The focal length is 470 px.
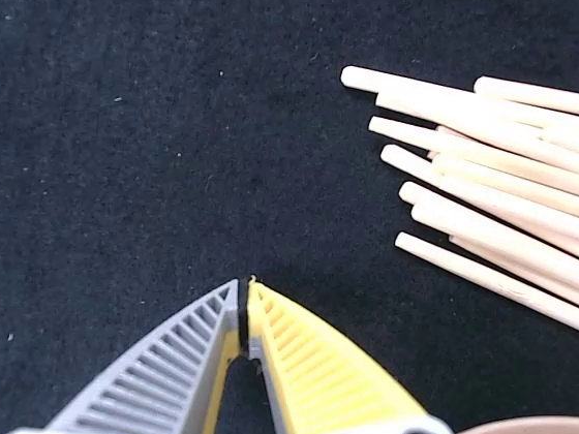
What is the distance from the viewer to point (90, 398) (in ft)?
0.270

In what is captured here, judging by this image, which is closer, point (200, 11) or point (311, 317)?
point (311, 317)

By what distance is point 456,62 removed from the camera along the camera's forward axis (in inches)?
5.59

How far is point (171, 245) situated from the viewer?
5.18 inches

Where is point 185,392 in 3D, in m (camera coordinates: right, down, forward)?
(-0.019, 0.032, 0.085)

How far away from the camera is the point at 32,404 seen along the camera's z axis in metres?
0.125

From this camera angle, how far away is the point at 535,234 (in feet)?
0.435

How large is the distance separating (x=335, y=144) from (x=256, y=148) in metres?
0.023

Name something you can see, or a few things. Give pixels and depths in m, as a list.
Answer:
- wooden chopsticks (489,175): 0.132 m

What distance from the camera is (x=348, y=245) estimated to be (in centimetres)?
13.5

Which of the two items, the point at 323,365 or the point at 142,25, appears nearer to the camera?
the point at 323,365

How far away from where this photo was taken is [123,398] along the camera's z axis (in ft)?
0.272

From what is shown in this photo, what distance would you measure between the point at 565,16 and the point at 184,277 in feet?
0.452

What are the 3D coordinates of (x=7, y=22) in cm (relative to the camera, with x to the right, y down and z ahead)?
(-8.3, -5.7, 13.6)

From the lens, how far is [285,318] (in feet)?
0.359

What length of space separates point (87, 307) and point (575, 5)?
6.67 inches

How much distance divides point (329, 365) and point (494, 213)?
68 millimetres

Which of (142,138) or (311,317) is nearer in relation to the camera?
(311,317)
